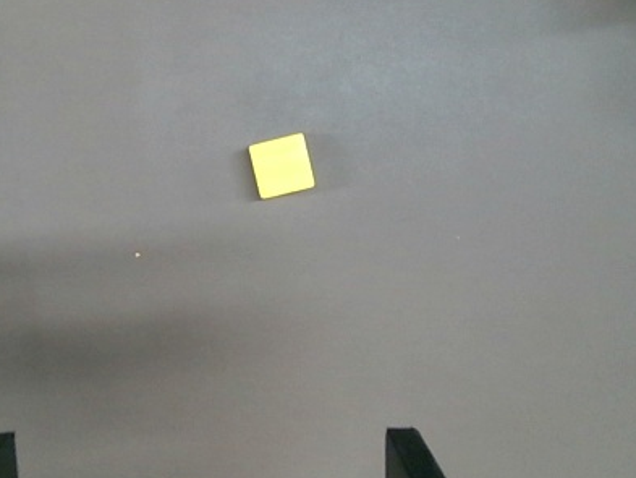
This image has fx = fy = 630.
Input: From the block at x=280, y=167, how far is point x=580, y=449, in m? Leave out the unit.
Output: 0.412
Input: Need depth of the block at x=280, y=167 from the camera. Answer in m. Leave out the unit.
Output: 0.562
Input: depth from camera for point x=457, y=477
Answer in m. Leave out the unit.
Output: 0.658
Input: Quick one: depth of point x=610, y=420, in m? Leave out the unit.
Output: 0.661
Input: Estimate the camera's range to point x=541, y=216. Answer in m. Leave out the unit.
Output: 0.623
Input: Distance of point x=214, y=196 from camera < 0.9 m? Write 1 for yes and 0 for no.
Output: 1
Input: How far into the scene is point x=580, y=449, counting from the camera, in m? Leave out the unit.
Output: 0.663
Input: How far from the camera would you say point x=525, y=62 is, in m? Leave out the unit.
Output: 0.599
